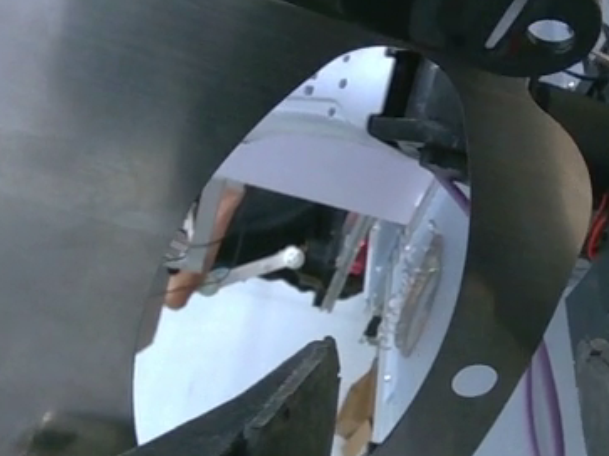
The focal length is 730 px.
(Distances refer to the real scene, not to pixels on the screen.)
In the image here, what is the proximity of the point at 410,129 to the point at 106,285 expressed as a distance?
0.942 ft

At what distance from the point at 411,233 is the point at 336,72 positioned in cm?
54.9

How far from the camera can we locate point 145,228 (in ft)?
0.38

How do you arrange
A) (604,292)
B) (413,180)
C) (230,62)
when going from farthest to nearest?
(413,180)
(604,292)
(230,62)

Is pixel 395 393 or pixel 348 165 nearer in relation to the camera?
pixel 395 393

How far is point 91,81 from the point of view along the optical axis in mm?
104

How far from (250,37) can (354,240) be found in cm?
158.6

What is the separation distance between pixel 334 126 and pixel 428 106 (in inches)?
3.23

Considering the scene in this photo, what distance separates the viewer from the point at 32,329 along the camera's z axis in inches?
4.97

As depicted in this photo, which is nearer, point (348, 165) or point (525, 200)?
point (525, 200)

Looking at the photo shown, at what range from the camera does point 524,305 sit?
120 mm

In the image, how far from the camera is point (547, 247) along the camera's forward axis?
4.52 inches

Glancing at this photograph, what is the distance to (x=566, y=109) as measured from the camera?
0.40 m

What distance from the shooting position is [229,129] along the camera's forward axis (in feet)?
0.34

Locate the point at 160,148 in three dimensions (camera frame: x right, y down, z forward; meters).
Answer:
(-0.019, -0.011, 0.107)

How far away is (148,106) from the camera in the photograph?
0.343 feet

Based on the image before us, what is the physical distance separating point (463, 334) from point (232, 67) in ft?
0.19

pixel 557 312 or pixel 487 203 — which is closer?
pixel 487 203

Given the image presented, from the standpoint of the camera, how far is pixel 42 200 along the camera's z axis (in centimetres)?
11.4

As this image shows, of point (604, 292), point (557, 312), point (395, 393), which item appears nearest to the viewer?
point (604, 292)

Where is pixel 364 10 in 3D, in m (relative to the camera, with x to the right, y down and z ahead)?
(0.007, -0.026, 0.086)

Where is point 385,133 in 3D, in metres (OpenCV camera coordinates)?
(0.045, -0.052, 0.400)

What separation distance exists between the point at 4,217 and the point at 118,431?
0.134 feet
